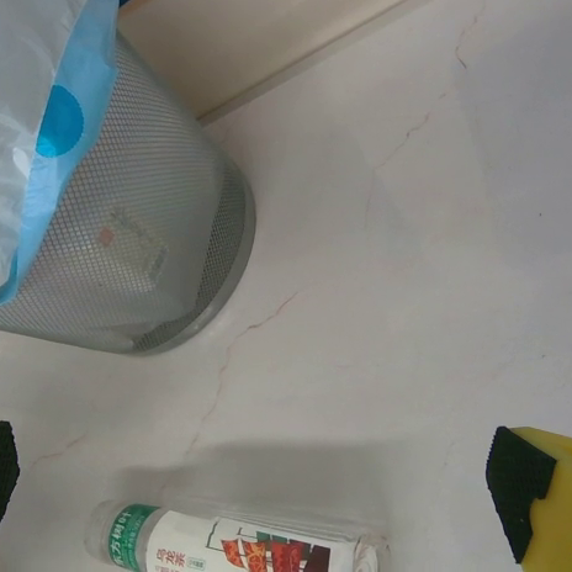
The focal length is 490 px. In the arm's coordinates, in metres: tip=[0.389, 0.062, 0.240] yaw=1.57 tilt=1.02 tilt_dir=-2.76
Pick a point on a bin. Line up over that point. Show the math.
Bin: pixel (125, 241)
Going straight down, the gripper lands at: (459, 486)
Offset right in the image: about -0.159 m
Offset up in the image: about 0.144 m
Image right, in the arm's axes = (cos(yaw), sin(yaw)) = (cos(1.57), sin(1.57)) = (0.001, 1.000)
Image up, in the arm's axes = (-sin(yaw), cos(yaw)) = (-1.000, 0.001)
Move = offset right * image right + offset up * image up = -0.159 * (0.001, 1.000) + 0.144 * (-1.000, 0.001) = (-0.144, -0.159) m
Goal = tip + move = (0.389, 0.062) + (-0.144, -0.159) = (0.245, -0.097) m
Distance to move = sqrt((-0.144)^2 + (-0.159)^2) = 0.215 m
Lined up before moving (within 0.02 m)? 0.215 >= 0.02, so no
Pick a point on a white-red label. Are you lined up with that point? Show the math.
White-red label: pixel (236, 541)
Going straight down, the gripper lands at: (459, 486)
Offset right in the image: about -0.108 m
Offset up in the image: about -0.028 m
Image right, in the arm's axes = (cos(yaw), sin(yaw)) = (cos(1.57), sin(1.57)) = (0.001, 1.000)
Image up, in the arm's axes = (-sin(yaw), cos(yaw)) = (-1.000, 0.001)
Move = offset right * image right + offset up * image up = -0.108 * (0.001, 1.000) + (-0.028) * (-1.000, 0.001) = (0.028, -0.108) m
Goal = tip + move = (0.389, 0.062) + (0.028, -0.108) = (0.417, -0.046) m
Distance to move = sqrt(0.028^2 + (-0.108)^2) = 0.112 m
Lined up (within 0.02 m)? 0.112 >= 0.02, so no
